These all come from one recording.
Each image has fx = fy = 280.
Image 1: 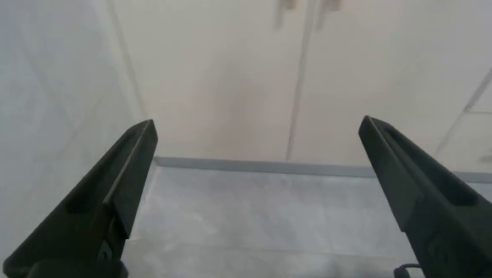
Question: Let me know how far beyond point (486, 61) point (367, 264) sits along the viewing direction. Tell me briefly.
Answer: My estimate is 129 millimeters.

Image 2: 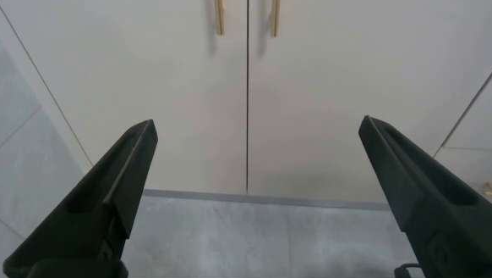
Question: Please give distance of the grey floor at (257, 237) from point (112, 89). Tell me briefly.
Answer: 498 millimeters or so.

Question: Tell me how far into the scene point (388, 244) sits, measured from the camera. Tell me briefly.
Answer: Depth: 708 millimeters.

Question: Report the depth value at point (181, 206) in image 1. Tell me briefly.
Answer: 784 millimeters or so.

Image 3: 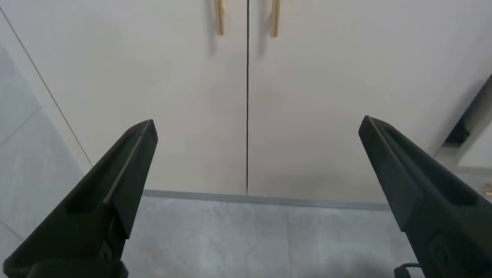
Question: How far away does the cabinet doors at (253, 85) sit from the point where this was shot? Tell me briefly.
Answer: It's about 469 millimeters away.

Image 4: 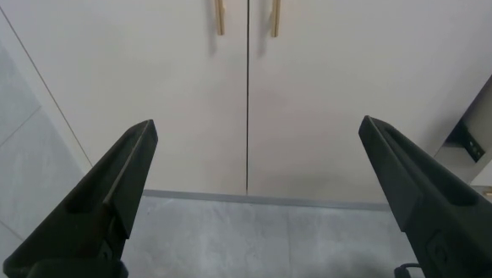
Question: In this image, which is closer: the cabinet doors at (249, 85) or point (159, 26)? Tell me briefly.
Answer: Point (159, 26) is closer.

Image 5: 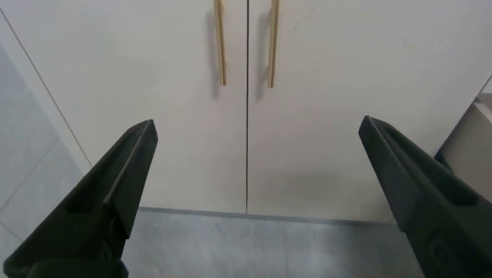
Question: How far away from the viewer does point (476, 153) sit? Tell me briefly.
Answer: Approximately 471 millimeters.

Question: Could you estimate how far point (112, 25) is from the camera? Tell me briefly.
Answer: That's 407 millimeters.

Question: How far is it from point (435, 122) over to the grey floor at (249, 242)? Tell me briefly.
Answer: About 555 millimeters apart.

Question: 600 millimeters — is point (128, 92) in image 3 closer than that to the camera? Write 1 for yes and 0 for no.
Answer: 1

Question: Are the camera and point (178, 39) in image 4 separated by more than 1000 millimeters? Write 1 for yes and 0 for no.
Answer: 0

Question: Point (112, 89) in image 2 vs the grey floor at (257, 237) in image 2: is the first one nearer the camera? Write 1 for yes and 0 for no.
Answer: 1

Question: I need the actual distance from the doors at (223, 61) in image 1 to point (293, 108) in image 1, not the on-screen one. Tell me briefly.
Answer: My estimate is 199 millimeters.

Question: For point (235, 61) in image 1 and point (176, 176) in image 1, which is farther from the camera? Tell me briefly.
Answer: Point (176, 176) in image 1, it's more distant.

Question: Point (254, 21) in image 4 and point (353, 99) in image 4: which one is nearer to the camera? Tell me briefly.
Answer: Point (254, 21) in image 4 is nearer the lens.

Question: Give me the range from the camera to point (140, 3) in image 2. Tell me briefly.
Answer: I'd estimate 386 millimeters.

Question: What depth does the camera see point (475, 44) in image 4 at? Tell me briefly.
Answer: 402 millimeters, roughly.

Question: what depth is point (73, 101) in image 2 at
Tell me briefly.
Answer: 515 millimeters.

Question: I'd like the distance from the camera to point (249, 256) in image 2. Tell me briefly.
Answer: I'd estimate 680 millimeters.

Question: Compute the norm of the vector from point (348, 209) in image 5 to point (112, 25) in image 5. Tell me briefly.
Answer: About 655 millimeters apart.

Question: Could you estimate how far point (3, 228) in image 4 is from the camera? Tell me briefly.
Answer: 467 millimeters from the camera.

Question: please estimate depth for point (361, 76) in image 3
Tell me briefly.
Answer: 446 millimeters or so.

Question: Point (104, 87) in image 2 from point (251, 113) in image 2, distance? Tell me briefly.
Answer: roughly 273 millimeters

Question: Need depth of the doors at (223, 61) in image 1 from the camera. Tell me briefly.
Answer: Roughly 580 millimeters.

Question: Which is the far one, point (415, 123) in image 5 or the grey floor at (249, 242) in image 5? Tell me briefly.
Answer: My answer is the grey floor at (249, 242) in image 5.

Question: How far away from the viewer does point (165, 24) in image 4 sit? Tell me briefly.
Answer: Approximately 404 millimeters.

